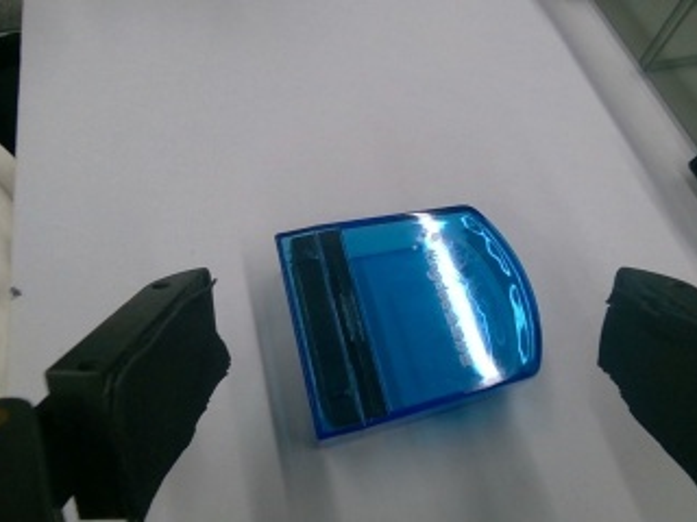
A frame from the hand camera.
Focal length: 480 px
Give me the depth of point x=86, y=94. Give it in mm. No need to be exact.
163
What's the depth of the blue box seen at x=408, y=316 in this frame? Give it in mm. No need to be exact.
110
